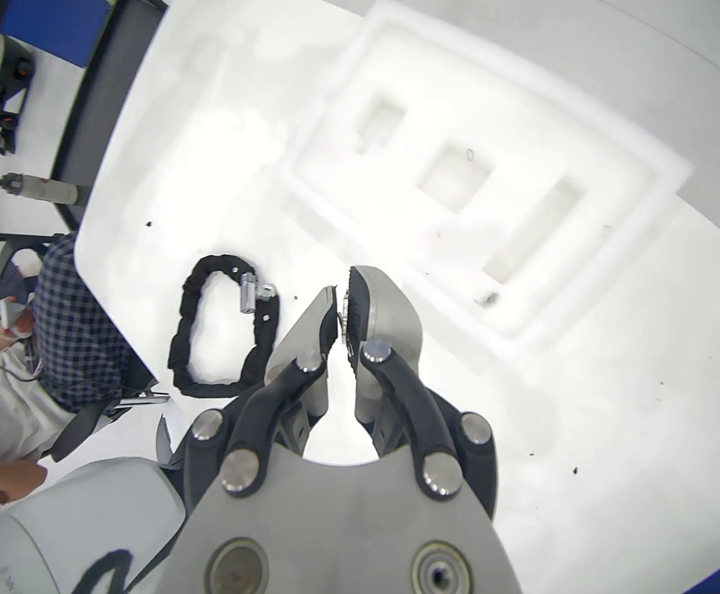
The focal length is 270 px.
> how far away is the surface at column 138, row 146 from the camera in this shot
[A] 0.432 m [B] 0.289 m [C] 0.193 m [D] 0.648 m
A
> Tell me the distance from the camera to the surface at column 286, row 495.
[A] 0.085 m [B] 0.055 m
B
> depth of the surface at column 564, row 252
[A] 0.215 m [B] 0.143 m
A
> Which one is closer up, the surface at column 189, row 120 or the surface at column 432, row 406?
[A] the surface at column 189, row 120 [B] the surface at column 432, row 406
B
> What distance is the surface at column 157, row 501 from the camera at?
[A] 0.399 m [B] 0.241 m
A
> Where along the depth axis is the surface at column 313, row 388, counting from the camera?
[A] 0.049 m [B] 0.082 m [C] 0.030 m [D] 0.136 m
B
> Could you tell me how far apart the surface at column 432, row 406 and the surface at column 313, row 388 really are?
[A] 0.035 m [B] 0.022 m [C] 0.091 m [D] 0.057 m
A
